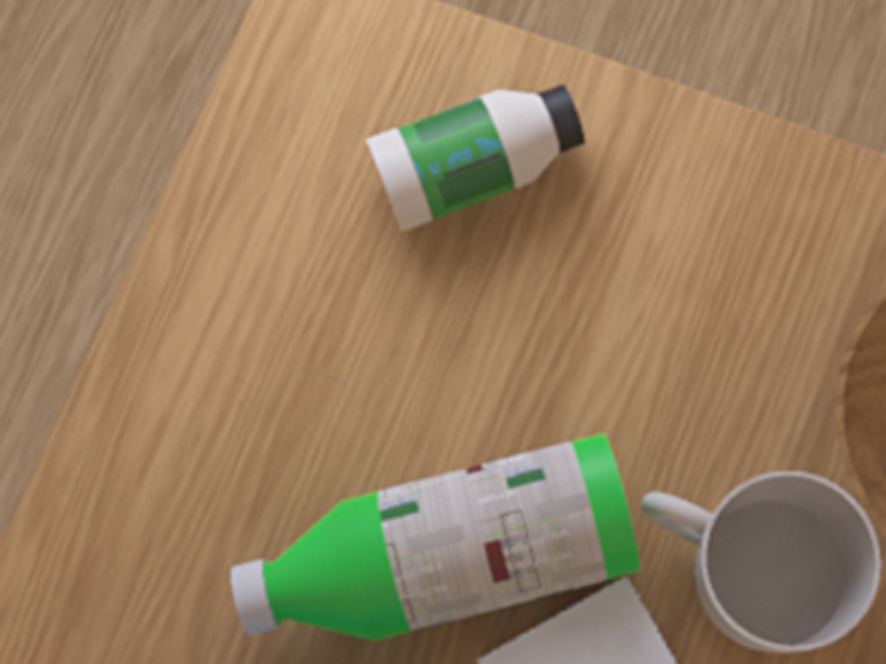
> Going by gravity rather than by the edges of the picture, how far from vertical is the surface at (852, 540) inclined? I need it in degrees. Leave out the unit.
3
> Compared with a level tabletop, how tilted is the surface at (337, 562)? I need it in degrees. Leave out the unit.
27
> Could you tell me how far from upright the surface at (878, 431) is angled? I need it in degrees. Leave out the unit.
51
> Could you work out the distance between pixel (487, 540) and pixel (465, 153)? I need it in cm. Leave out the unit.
18
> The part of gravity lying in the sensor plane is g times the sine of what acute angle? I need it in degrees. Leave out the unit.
16
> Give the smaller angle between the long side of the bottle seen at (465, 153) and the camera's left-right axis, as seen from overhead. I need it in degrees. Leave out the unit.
21
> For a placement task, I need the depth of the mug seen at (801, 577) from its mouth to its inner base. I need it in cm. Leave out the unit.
6
